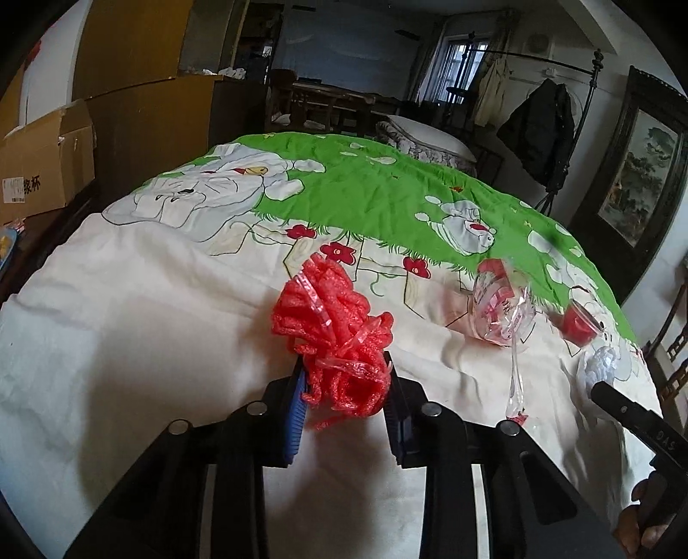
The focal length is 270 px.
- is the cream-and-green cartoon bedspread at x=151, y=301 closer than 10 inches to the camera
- Yep
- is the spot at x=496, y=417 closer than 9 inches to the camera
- Yep
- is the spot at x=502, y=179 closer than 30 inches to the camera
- Nope
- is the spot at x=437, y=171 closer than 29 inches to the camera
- Yep
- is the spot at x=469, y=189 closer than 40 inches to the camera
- Yep
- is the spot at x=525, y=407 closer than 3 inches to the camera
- Nope
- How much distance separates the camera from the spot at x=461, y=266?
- 9.3 inches
